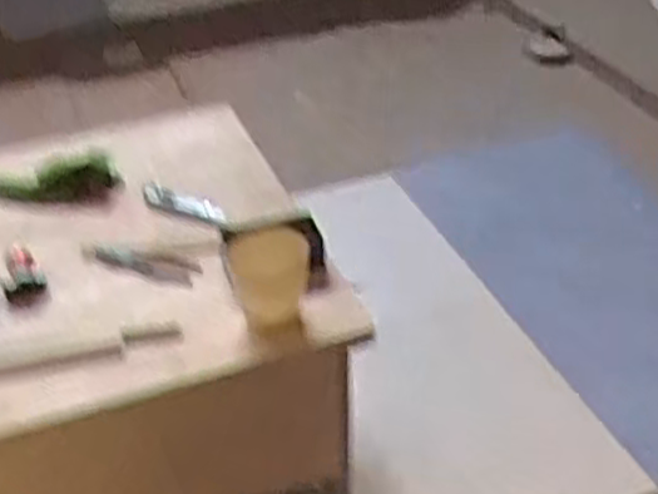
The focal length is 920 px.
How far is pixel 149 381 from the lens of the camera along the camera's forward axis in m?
1.456

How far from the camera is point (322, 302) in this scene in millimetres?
1539

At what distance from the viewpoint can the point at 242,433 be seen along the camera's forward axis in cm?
154.4

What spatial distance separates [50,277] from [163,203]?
0.939ft

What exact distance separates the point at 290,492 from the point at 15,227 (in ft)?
2.255

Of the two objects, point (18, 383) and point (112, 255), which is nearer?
point (18, 383)

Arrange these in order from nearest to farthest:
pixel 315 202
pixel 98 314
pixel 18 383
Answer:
1. pixel 18 383
2. pixel 98 314
3. pixel 315 202

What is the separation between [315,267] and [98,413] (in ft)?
1.399

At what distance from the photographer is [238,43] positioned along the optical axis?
106.56 inches

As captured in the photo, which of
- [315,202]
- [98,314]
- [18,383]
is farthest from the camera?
[315,202]

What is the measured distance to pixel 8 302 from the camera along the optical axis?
62.03 inches

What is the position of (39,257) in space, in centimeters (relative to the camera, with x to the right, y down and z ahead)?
(-51.5, 1.9, 161.9)

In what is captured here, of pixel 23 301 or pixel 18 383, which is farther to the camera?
pixel 23 301

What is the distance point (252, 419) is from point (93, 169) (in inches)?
25.02

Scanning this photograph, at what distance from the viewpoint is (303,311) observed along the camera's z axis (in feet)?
5.005

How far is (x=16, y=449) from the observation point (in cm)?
146.7

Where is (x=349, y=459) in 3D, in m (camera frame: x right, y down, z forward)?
(0.036, 0.380, 1.648)

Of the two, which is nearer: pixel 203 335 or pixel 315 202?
pixel 203 335

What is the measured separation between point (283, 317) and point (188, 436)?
258 millimetres

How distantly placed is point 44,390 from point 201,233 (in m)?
0.412

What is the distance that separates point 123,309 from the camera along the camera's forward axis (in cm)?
157.7

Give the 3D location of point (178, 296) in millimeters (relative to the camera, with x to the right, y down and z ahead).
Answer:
(-257, 84, 1561)

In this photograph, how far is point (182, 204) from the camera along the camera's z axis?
1784 mm
